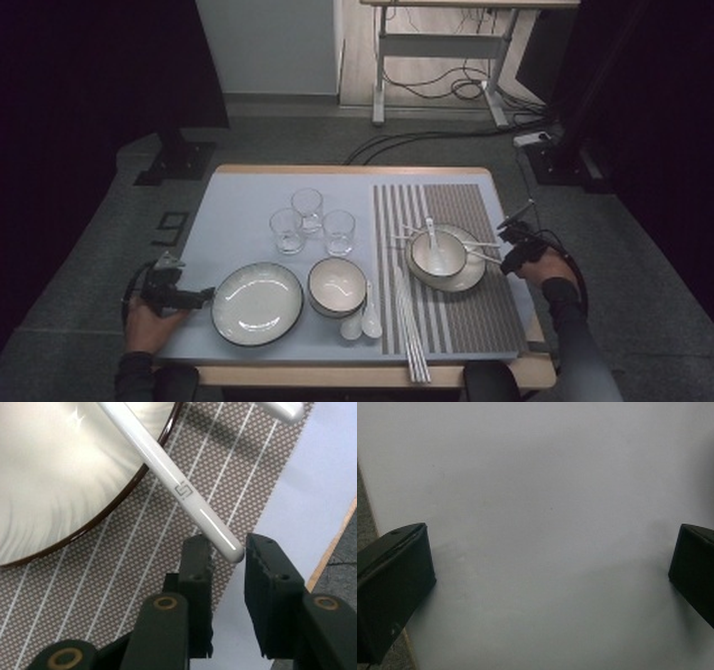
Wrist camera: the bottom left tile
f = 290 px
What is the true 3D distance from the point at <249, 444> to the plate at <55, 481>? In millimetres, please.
86 mm

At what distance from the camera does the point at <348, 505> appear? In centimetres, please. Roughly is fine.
13 cm

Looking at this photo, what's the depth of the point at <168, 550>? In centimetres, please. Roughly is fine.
13 cm

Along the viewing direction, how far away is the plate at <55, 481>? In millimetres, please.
125 mm

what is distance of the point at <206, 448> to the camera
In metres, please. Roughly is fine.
0.13 m

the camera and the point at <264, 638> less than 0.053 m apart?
no

